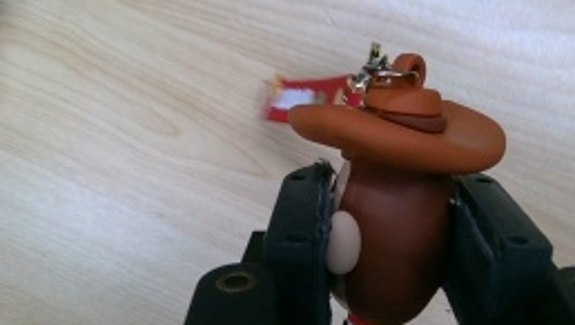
So which is further, the surface at [502, 83] or the surface at [293, 212]?
Answer: the surface at [502, 83]
How far are the surface at [337, 245] and the surface at [181, 61] from each other?
Answer: 18.3 centimeters
Find the depth of the surface at [371, 277].
Answer: 8.7 centimeters
Which is at a greater distance from the camera, the cowboy figure keychain at [400, 214] or the surface at [181, 61]?
Answer: the surface at [181, 61]
From this vantage point, how far off is the surface at [420, 127]?
Answer: 8.0 centimeters
What's the distance between the cowboy figure keychain at [400, 214] and the surface at [420, 127]?
Answer: 1.6 centimeters
